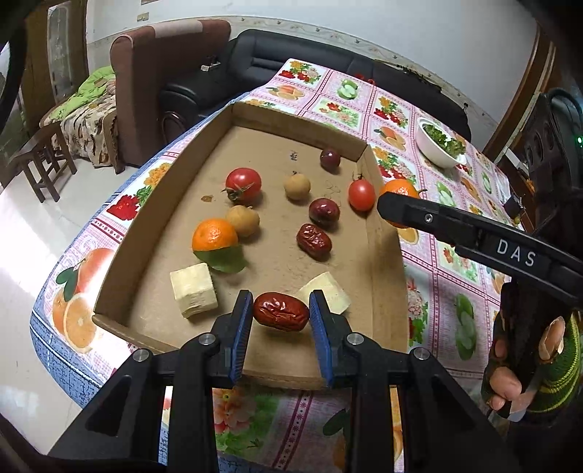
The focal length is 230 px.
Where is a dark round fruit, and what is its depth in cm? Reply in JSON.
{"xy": [329, 158], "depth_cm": 26.0}
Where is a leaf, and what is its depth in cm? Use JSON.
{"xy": [223, 259], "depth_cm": 14.7}
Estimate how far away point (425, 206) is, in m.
0.11
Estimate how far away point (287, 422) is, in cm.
11.2
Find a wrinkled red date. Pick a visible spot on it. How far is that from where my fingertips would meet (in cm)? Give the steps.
Where the fingertips would meet: pixel (280, 297), depth ≈ 13.1 cm
Wrinkled red date: pixel (280, 311), depth ≈ 11.4 cm
Ahead = object depth - fingertip depth = 11.4 - 13.1 = -1.7 cm
Right of the fingertips ≈ 0.0 cm
Down from the fingertips ≈ 0.4 cm
Straight-line distance = √(ahead² + right² + down²) = √((-1.7)² + 0.0² + 0.4²) = 1.7 cm
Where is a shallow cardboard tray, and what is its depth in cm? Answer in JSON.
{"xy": [383, 233], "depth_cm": 20.4}
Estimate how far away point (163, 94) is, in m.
0.96
